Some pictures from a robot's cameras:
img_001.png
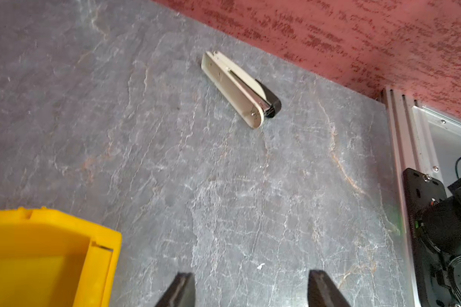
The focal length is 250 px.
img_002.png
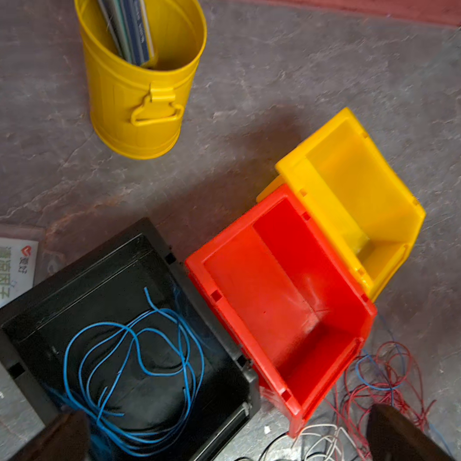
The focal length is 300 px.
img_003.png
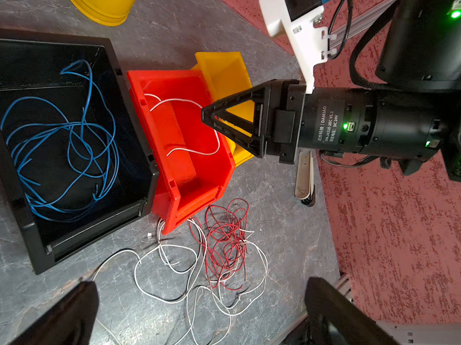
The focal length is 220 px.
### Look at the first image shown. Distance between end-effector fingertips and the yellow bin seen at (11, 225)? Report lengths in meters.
0.187

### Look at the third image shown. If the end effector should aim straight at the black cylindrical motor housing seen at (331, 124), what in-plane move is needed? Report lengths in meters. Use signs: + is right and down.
0.115, -0.031

